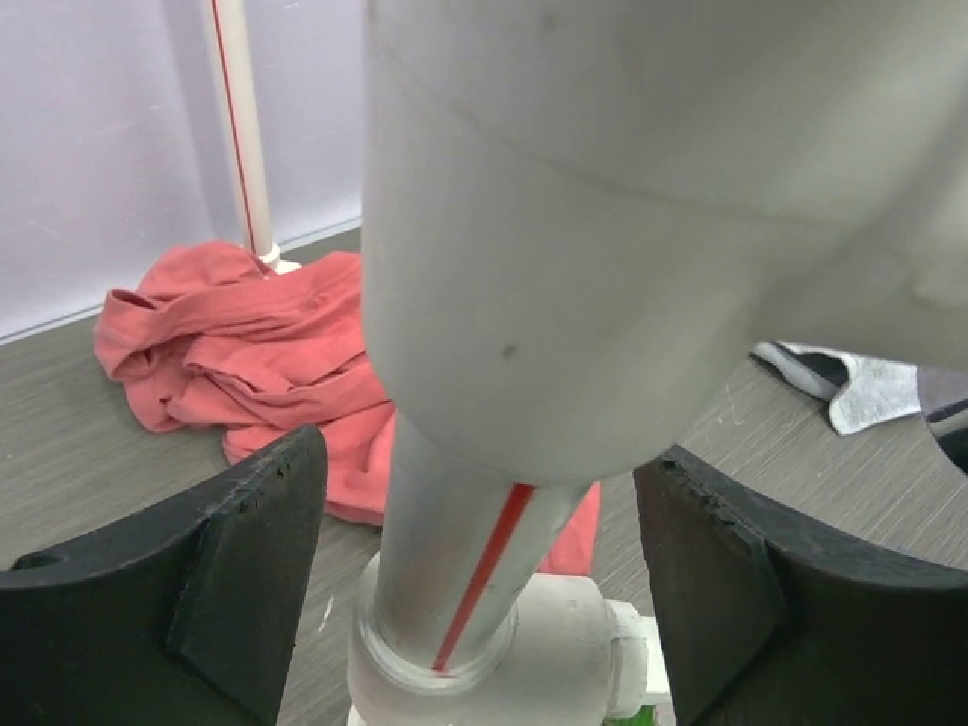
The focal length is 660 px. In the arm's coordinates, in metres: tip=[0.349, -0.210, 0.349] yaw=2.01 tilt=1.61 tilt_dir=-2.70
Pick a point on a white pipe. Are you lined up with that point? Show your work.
White pipe: at (226, 38)
Where the gripper would land, going straight down: below the image
Offset right in the image ≈ -0.152 m
Offset up in the image ≈ 0.341 m
Image right, in the arm's axes = (cos(yaw), sin(yaw)) = (cos(2.01), sin(2.01)) = (-0.425, 0.905)
Image up, in the arm's axes = (-sin(yaw), cos(yaw)) = (-0.905, -0.425)
Move = offset right · image right + offset up · image up = -0.152 · (-0.425, 0.905) + 0.341 · (-0.905, -0.425) = (-0.244, -0.282) m
New position = tip + move = (0.349, -0.210) + (-0.244, -0.282) = (0.105, -0.492) m
Length of the move = √((-0.244)² + (-0.282)²) = 0.373 m
Lined up (within 0.02 m)? 0.373 ≥ 0.02, so no
